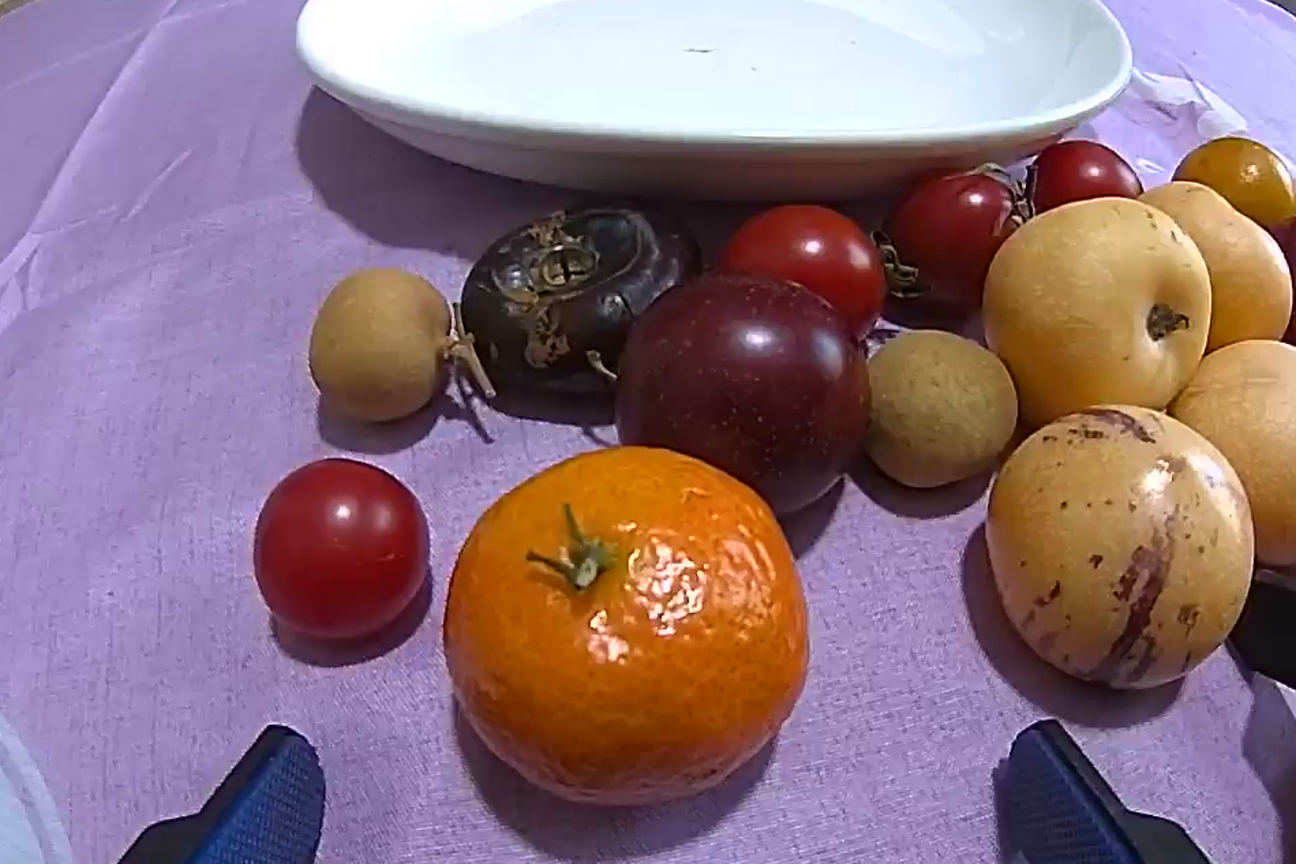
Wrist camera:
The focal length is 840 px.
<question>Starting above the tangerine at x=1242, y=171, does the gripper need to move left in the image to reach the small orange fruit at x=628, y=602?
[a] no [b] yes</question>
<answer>[b]</answer>
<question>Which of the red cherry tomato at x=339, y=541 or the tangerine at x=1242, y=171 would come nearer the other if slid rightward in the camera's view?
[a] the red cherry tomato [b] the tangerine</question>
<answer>[a]</answer>
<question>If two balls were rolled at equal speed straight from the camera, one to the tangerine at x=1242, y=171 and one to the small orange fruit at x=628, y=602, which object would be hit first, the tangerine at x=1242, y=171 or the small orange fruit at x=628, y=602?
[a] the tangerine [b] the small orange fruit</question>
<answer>[b]</answer>
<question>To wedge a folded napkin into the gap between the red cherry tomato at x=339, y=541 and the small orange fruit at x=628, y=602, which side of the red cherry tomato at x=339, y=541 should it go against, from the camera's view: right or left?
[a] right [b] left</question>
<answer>[a]</answer>
